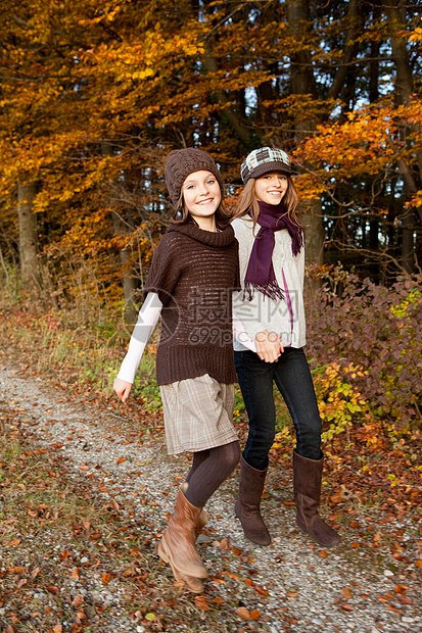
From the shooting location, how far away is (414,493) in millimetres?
3576

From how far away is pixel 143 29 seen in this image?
8.60m

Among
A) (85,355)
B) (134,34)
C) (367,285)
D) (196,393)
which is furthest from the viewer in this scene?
(134,34)

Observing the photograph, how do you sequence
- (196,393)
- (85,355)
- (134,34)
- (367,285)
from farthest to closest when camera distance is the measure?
(134,34)
(85,355)
(367,285)
(196,393)

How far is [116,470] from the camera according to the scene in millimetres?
4008

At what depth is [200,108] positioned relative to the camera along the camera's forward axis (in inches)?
379

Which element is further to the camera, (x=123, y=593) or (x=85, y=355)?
(x=85, y=355)

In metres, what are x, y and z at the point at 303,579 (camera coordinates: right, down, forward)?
(0.47, 1.34, 2.70)

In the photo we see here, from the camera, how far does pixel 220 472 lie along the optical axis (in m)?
2.44

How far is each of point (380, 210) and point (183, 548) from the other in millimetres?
7381

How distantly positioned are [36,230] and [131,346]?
982 centimetres

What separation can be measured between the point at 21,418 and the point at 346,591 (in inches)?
136

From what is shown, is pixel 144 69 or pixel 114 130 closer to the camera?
pixel 144 69

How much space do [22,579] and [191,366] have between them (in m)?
1.26

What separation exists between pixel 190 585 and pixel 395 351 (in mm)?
2316

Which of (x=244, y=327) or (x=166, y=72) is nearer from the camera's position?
(x=244, y=327)

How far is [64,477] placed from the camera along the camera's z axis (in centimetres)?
373

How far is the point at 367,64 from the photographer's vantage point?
1240cm

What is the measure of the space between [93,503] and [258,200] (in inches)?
83.6

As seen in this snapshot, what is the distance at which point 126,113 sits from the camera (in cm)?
902

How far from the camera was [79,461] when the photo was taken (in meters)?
4.09

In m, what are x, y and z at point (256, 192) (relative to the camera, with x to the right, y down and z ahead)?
(0.25, -0.68, 2.88)

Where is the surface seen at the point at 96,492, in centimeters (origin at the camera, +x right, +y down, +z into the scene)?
(-77, 119, 356)
